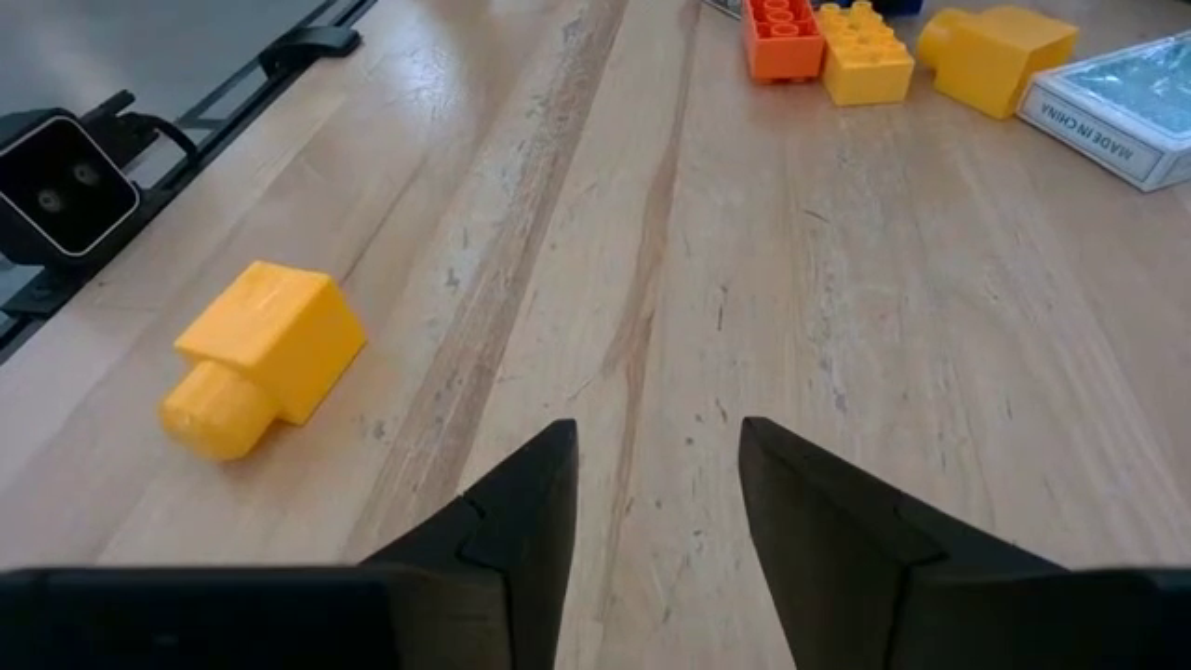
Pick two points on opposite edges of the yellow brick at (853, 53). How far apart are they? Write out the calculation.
Physical size ≈ 3.4 cm
Endpoints: (826, 56), (904, 49)
Apparent size = sqrt((904 - 826)^2 + (56 - 49)^2) = 78 px
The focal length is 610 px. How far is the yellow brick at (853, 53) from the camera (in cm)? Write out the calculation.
Depth = focal length * physical size / apparent size = 610 * 3.4 / 78 = 26.6 cm
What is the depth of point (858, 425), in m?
0.17
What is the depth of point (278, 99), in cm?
33.8
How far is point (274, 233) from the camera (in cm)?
25.5
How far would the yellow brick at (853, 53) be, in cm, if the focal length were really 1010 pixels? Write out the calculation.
Depth = focal length * physical size / apparent size = 1010 * 3.4 / 78 = 44.0 cm
